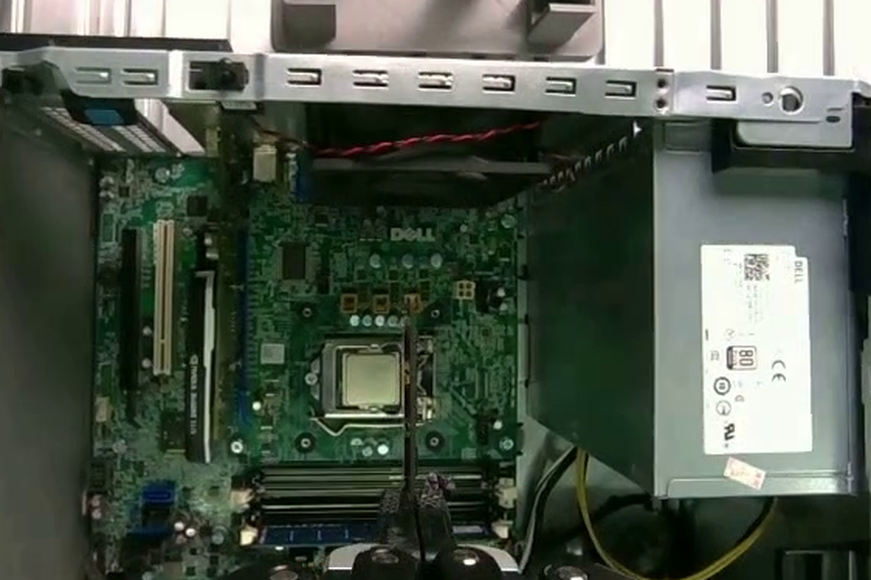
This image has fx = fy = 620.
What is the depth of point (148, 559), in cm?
34.0
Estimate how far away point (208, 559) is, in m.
0.348
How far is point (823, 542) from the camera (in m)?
0.249
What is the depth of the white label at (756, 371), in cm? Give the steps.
Actual size ~ 7.7 cm
Endpoints: (753, 246), (758, 452)
Size in pixels = sqrt((758 - 753)**2 + (452 - 246)**2) = 206 px
Depth = focal length * actual size / size in pixels = 620 * 7.7 / 206 = 23.2 cm
